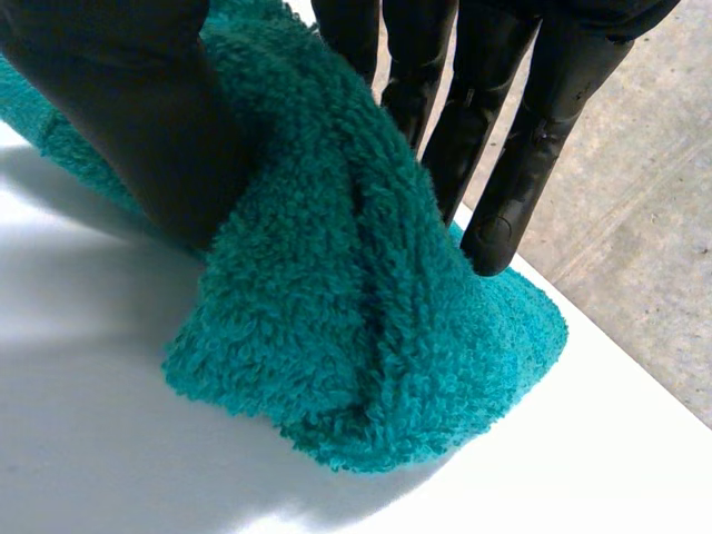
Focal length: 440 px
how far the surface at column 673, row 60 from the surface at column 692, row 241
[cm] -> 23.6 cm.
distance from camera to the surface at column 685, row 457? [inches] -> 12.5 in.
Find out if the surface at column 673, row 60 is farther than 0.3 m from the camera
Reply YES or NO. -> YES.
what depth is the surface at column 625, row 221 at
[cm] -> 57.9 cm.
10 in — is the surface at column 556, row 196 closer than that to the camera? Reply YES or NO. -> NO.
